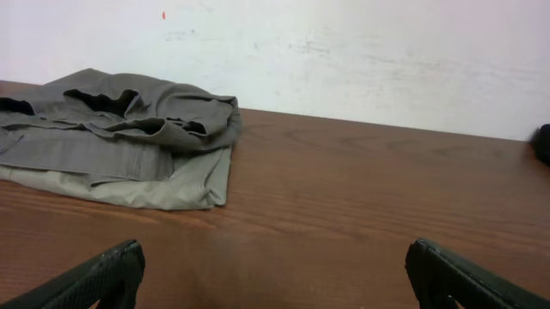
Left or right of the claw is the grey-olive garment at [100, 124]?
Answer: Left
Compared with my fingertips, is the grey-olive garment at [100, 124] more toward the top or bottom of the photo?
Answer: Top
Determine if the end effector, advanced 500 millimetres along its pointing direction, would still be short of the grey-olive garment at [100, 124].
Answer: No
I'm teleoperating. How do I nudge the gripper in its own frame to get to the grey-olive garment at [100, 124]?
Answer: Left: 207 millimetres, down: 39 millimetres and forward: 234 millimetres
